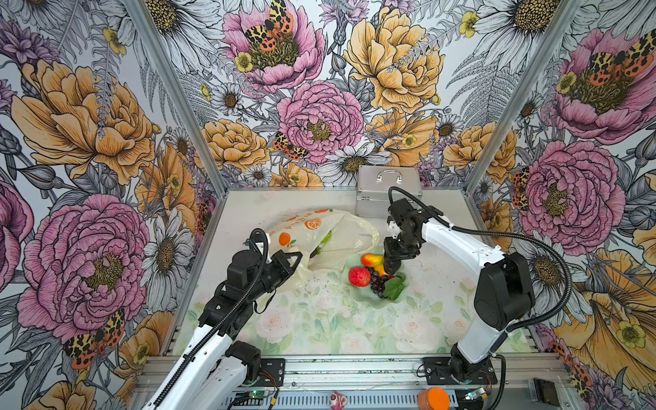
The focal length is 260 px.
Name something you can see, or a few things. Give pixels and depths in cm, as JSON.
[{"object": "green leaf grape bunch", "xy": [390, 287], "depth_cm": 83.9}]
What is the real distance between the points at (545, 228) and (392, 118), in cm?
64.5
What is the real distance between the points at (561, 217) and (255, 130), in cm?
109.7
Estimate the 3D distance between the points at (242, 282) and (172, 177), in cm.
59.2
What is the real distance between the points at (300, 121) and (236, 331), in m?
0.779
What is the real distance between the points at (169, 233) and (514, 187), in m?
1.257
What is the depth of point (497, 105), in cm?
98.1
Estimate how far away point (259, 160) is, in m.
1.166
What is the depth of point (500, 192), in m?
1.064
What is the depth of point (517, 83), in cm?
91.7
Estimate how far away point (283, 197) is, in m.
1.227
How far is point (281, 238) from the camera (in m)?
0.829
